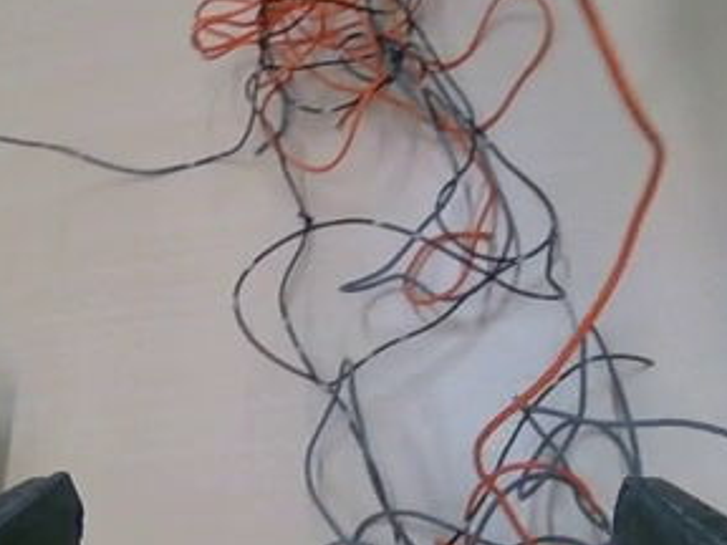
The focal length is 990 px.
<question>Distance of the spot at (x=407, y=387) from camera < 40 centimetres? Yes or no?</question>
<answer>yes</answer>
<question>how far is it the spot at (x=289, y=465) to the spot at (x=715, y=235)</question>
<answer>about 16.5 centimetres</answer>
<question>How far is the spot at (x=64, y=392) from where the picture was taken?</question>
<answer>about 38.2 centimetres</answer>
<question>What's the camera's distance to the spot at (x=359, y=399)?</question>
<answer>about 34.4 centimetres</answer>
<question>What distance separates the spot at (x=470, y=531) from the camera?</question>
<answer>about 31.3 centimetres</answer>
